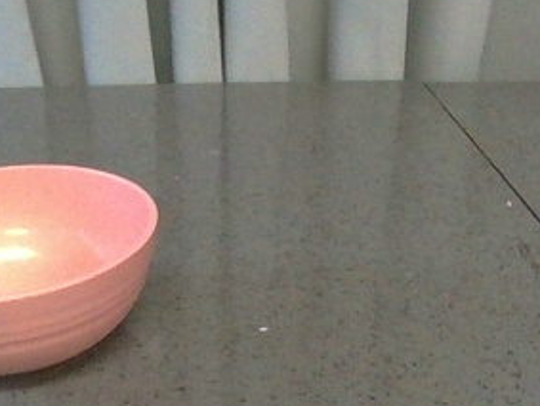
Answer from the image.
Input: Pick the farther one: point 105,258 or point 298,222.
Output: point 298,222
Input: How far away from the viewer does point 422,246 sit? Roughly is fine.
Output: 432 mm.
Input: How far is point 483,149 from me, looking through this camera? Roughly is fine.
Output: Around 579 mm.
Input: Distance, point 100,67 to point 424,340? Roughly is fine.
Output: 495 mm or so.
